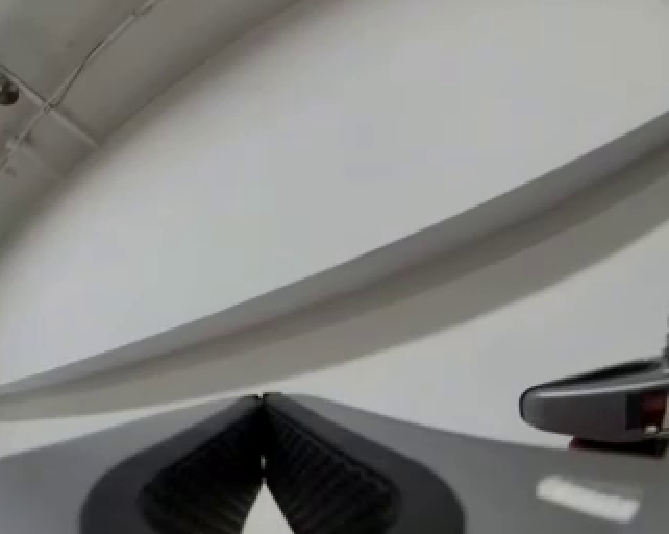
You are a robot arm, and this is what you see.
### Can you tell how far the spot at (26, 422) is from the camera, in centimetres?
Somewhere near 97.3 centimetres.

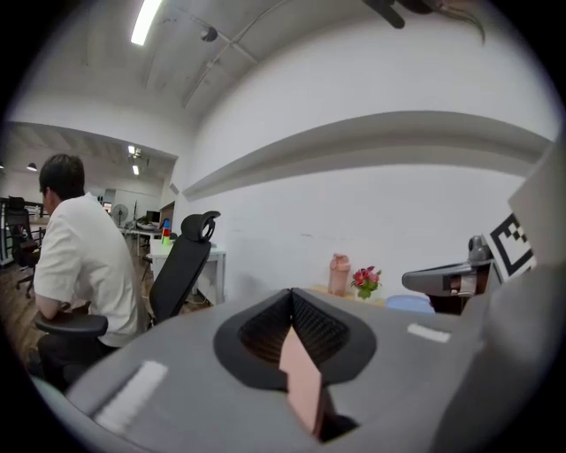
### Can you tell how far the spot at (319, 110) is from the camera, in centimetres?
Somewhere near 51.5 centimetres.

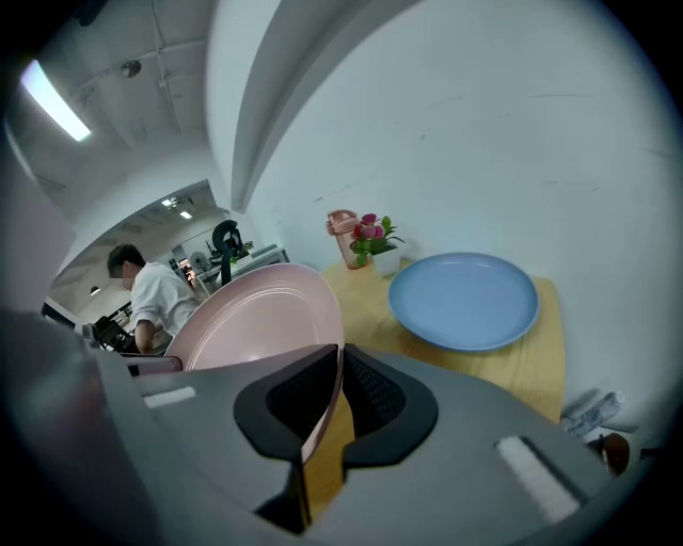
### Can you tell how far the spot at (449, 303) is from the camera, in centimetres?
Somewhere near 23.7 centimetres.

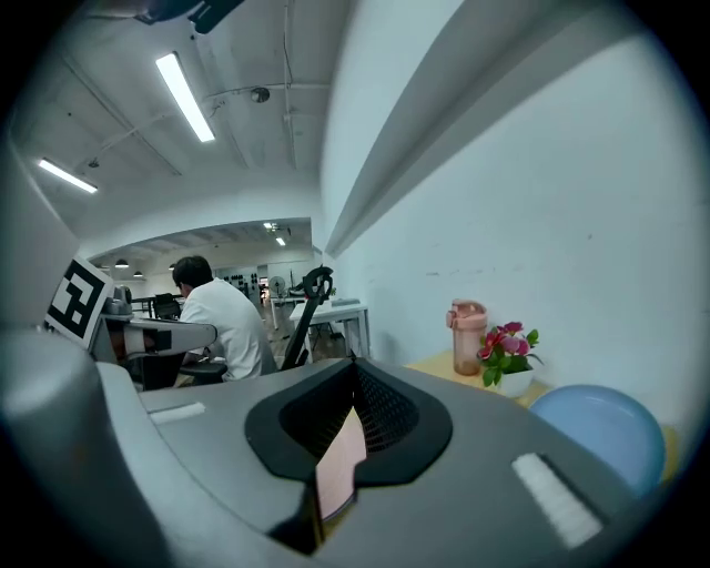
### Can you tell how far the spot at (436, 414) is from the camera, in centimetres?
Somewhere near 4.8 centimetres.

